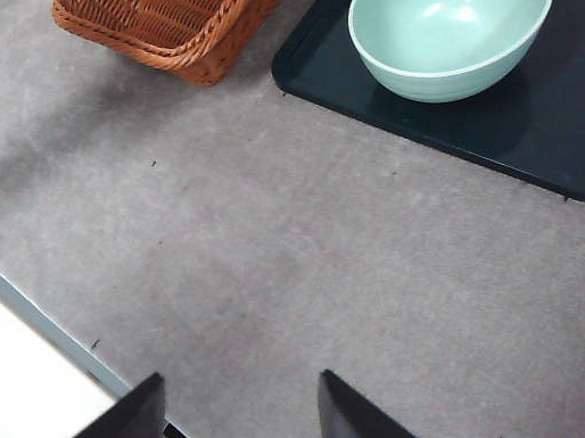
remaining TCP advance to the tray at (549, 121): 23.3 cm
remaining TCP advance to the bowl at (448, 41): 30.0 cm
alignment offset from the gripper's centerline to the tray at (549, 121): 19.6 cm to the right; 3.9 cm up
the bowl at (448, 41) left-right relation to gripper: Right
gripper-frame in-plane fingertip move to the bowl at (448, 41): 15.0 cm to the right; 8.8 cm up
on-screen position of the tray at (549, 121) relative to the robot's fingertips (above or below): Above
